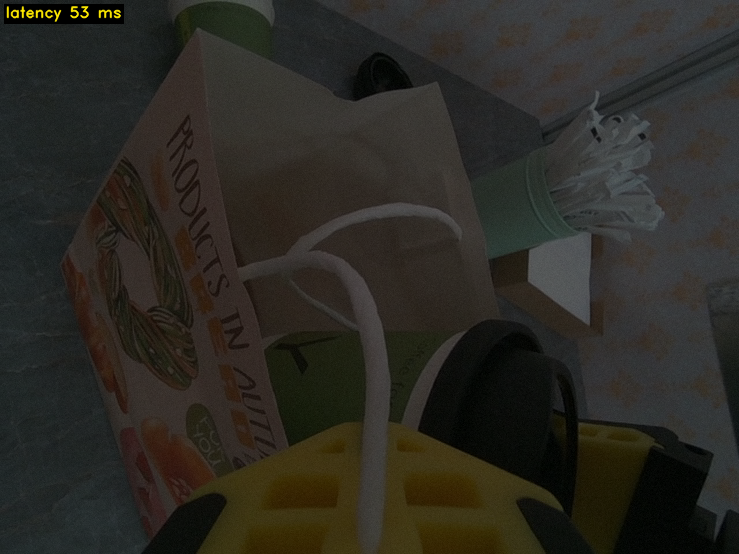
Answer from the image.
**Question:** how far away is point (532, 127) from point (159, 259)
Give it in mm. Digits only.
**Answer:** 801

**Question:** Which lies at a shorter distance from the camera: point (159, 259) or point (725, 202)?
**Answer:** point (159, 259)

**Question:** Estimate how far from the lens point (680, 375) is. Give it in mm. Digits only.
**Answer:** 696

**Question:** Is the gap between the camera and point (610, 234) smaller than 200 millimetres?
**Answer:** no

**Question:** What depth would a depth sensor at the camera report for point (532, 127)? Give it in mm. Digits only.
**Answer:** 822

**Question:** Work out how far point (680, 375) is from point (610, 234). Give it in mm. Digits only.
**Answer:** 383

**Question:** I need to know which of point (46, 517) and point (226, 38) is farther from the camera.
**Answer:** point (226, 38)

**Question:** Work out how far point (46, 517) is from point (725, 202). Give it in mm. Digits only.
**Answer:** 872

